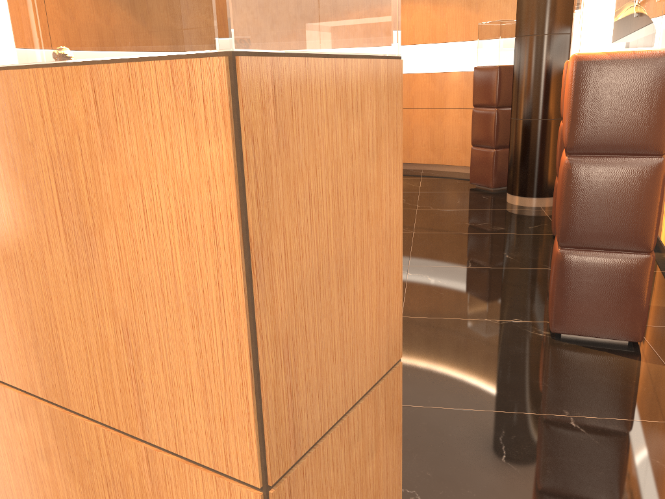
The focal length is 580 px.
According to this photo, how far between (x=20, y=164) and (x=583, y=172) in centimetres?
270

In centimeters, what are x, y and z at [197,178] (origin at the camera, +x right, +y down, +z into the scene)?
(-15, -8, 63)

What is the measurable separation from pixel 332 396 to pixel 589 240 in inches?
99.7

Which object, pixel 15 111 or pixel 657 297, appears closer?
pixel 15 111

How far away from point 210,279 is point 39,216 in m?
0.32

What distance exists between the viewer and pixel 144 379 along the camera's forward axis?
0.78 m

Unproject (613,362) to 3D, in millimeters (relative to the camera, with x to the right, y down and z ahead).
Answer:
(1415, 571, 2902)

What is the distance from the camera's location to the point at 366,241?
2.82 ft

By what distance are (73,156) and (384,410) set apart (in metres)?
0.63

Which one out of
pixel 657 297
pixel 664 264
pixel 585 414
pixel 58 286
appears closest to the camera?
pixel 58 286

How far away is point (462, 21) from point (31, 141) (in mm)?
8169

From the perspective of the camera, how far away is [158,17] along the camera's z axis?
1.99 ft

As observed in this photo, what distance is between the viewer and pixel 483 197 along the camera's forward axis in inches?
269

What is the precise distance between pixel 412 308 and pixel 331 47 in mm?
3056

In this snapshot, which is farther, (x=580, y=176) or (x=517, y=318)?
(x=517, y=318)

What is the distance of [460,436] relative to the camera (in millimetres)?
2353

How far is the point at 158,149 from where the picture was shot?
650 millimetres

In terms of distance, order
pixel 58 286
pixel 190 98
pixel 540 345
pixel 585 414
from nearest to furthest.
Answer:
pixel 190 98
pixel 58 286
pixel 585 414
pixel 540 345

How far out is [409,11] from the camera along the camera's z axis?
8398mm

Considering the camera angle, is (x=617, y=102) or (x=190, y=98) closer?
(x=190, y=98)

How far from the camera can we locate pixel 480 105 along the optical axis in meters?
7.13

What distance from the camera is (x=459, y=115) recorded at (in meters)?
8.39

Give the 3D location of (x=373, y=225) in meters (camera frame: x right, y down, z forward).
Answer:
(0.06, -0.04, 0.87)
